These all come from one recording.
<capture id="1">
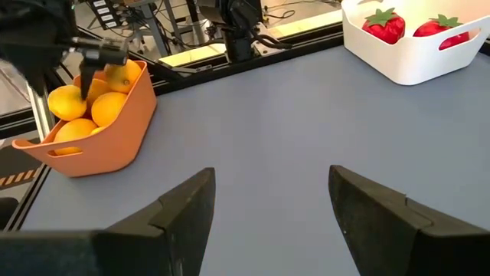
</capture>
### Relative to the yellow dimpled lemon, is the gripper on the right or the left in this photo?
right

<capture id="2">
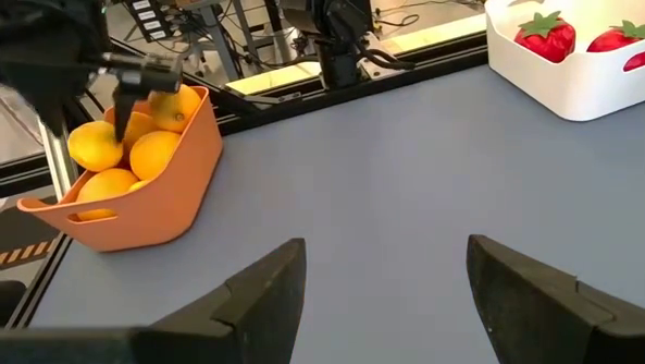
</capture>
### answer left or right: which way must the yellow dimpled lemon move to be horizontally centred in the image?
right

